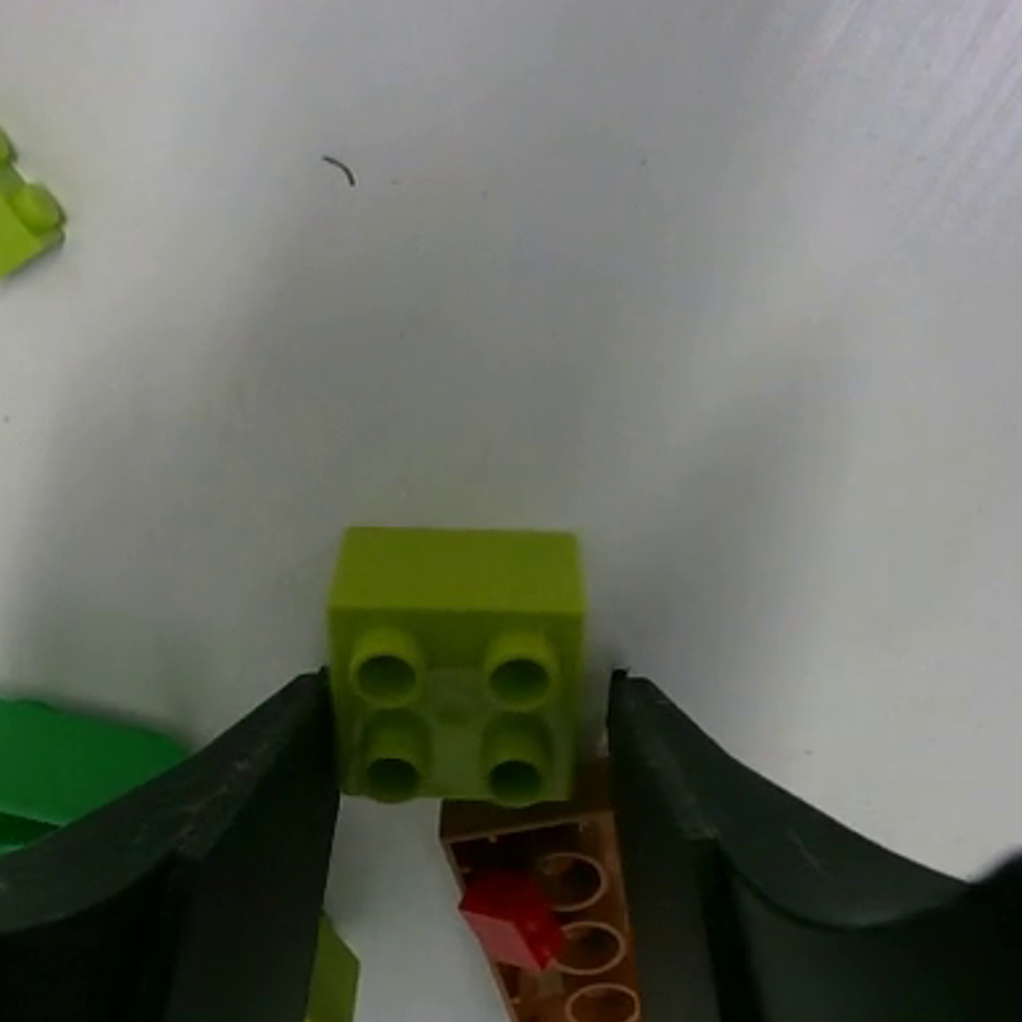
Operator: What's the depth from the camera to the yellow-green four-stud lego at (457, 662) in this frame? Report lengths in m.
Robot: Around 0.128m.
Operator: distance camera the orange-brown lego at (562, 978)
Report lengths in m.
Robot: Around 0.174m.
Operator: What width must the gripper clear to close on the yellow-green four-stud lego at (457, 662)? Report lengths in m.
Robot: Around 0.031m.
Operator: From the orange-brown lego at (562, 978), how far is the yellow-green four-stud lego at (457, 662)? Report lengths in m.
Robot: Around 0.075m.
